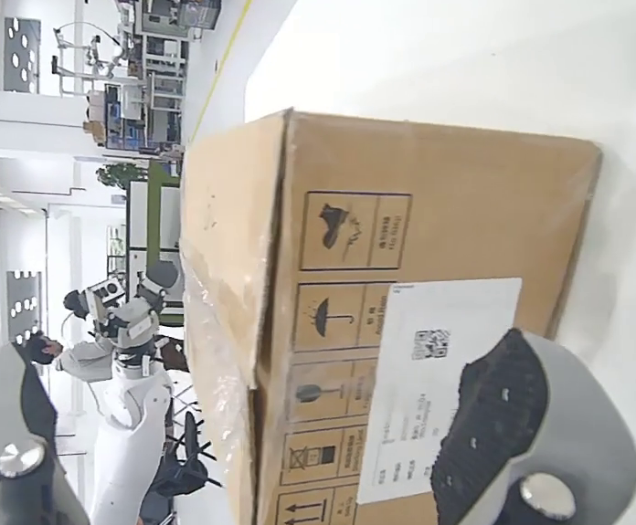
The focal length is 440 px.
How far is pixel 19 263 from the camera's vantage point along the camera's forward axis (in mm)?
6040

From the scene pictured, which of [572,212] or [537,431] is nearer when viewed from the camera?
[537,431]

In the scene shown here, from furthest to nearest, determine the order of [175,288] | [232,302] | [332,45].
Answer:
[175,288] → [332,45] → [232,302]

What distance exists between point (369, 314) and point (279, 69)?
0.618 metres

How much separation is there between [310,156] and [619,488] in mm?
142

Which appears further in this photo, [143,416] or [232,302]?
[143,416]

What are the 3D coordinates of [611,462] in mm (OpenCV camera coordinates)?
(48, 32, 71)

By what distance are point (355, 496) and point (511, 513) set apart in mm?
190

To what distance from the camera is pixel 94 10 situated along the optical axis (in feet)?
17.723

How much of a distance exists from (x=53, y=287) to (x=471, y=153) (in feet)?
23.407

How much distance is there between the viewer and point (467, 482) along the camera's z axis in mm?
81

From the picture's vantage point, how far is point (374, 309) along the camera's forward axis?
8.10 inches

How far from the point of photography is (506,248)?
8.82 inches

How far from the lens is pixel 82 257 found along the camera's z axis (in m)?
6.135

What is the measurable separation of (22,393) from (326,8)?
0.569 m

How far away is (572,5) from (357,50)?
10.00 inches

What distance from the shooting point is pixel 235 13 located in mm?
3775

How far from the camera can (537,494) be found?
0.066 metres

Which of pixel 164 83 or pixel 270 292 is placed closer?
pixel 270 292

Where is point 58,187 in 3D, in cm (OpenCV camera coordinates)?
(-380.2, -111.9, 608.2)

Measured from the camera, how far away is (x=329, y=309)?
198mm

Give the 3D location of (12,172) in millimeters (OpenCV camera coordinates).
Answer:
(-4434, -1353, 5945)

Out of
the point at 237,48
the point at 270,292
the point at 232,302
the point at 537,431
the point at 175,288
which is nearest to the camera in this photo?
the point at 537,431
